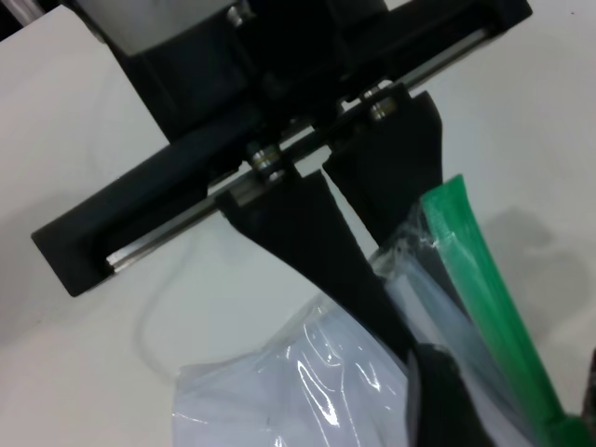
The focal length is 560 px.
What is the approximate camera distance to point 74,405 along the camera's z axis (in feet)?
1.063

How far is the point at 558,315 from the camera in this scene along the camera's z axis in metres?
0.257

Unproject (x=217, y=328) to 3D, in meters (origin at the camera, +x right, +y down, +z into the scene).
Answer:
(-0.042, 0.056, 0.318)

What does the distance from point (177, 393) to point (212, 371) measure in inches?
0.88

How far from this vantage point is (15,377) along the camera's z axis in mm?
351

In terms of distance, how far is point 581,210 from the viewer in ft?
0.917

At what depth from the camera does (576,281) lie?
0.262 metres

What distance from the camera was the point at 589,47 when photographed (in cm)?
33.2

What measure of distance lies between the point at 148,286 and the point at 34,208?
0.143 m

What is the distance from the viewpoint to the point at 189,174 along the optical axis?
0.432 ft

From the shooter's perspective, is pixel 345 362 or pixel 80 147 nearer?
pixel 345 362

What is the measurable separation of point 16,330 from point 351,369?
22.8 cm

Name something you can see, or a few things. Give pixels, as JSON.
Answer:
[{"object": "green strip", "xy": [484, 298]}]

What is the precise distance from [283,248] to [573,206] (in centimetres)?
20.3

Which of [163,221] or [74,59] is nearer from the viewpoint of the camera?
[163,221]

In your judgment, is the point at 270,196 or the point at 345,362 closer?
the point at 270,196

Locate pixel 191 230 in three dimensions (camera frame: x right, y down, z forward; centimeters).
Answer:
(-6.5, 0.1, 36.3)

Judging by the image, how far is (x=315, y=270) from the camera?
138mm
